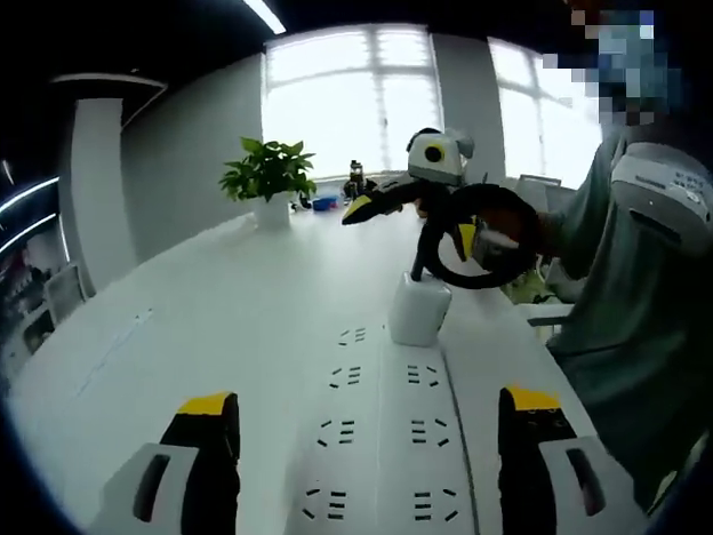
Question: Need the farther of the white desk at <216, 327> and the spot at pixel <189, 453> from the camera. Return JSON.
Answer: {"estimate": "white desk at <216, 327>"}

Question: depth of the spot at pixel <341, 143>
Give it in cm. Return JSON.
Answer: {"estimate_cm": 211.8}

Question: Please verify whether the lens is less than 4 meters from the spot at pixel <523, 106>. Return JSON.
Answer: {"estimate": true}

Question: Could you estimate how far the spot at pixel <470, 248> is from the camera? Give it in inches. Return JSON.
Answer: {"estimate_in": 9.7}

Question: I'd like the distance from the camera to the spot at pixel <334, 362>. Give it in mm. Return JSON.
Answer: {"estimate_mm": 191}

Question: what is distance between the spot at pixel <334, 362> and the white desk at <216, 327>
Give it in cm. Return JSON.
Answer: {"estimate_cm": 18.0}

